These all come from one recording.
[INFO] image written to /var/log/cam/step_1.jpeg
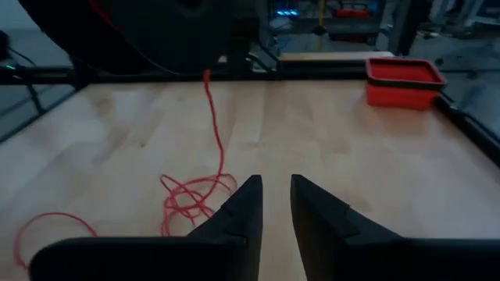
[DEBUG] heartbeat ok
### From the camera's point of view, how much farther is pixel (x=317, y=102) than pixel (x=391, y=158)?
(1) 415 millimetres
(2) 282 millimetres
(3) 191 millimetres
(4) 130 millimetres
4

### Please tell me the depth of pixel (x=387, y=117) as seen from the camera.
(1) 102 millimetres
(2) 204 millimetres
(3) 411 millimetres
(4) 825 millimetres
3

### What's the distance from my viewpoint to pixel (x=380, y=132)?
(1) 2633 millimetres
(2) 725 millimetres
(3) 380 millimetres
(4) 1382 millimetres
3

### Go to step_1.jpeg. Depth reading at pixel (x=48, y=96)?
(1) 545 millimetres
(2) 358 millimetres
1

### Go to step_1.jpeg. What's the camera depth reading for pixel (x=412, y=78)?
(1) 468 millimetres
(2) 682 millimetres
1

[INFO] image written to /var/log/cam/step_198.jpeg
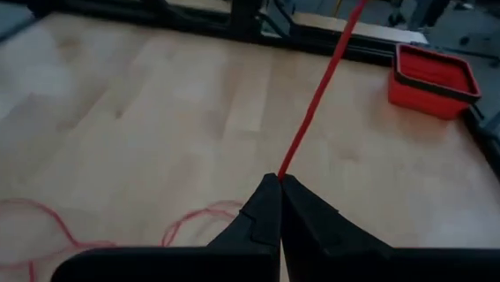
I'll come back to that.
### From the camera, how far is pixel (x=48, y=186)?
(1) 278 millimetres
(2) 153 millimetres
1

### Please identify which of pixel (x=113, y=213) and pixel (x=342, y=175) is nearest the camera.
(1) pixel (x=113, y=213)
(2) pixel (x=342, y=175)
1

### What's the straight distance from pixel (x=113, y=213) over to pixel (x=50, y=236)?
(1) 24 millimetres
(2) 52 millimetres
2

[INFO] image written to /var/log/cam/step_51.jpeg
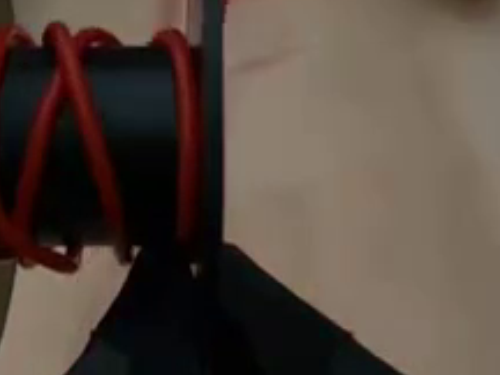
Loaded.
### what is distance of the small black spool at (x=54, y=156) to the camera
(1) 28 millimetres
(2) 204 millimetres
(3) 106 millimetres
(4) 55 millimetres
3

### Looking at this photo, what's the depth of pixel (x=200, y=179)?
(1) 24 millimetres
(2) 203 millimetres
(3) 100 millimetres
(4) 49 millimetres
3

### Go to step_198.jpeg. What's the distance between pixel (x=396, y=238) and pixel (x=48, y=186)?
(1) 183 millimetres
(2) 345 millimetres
2

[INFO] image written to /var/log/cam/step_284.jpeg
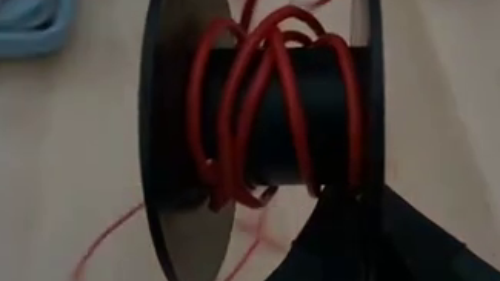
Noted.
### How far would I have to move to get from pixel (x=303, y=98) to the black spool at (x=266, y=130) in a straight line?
11 millimetres

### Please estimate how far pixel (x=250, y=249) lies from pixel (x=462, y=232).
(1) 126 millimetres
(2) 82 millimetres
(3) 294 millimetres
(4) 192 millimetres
1

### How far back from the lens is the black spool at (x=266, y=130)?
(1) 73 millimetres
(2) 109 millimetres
2

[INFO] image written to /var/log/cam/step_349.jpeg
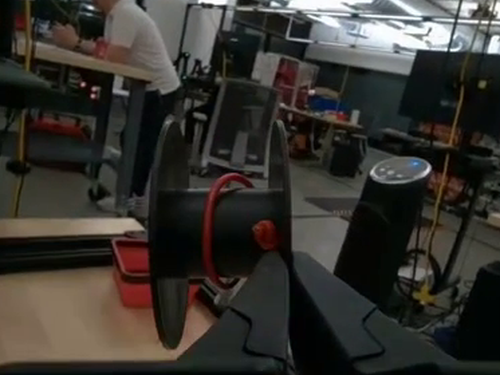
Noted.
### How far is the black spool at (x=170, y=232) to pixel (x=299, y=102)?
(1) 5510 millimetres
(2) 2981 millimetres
1

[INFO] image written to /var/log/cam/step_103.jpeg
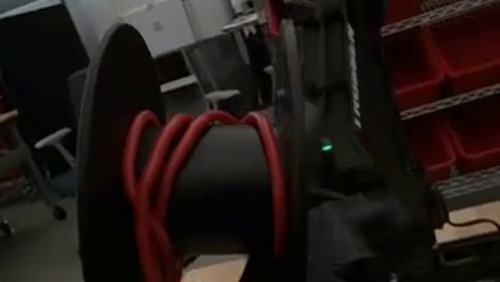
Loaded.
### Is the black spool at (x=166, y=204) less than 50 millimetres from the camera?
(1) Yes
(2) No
2

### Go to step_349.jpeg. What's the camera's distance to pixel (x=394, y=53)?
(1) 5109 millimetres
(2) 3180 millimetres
1

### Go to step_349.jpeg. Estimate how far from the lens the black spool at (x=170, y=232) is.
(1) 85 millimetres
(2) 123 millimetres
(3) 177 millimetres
2

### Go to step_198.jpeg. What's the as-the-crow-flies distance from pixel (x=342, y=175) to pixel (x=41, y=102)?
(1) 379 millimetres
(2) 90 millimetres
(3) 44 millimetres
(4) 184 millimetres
1

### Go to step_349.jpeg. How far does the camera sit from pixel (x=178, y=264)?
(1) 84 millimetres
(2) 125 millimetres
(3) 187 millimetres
2

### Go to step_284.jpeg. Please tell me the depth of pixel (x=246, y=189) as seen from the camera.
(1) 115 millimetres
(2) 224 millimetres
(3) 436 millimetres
1

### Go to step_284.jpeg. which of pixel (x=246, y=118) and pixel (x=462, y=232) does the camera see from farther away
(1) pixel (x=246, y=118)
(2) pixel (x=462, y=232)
2

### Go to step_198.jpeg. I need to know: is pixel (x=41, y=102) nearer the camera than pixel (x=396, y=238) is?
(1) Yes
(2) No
2

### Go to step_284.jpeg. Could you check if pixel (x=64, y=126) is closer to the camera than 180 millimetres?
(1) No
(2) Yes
1

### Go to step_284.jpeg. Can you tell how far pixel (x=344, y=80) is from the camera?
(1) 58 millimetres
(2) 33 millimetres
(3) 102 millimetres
3

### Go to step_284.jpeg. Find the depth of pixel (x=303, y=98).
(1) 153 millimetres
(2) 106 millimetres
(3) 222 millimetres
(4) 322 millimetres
2

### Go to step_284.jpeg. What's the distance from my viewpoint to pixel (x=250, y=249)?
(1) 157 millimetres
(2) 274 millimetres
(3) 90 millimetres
2

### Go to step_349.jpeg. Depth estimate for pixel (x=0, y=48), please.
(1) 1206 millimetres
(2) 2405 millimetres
1

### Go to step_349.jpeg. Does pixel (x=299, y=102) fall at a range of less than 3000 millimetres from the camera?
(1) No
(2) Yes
1

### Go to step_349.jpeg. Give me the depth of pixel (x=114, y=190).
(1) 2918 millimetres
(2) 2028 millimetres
1

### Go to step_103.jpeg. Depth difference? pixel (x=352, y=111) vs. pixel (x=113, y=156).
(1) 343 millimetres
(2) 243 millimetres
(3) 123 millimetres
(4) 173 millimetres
2

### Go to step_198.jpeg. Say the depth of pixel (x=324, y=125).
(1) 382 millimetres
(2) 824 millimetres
1

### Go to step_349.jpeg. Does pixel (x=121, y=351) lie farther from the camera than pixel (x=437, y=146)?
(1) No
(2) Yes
1

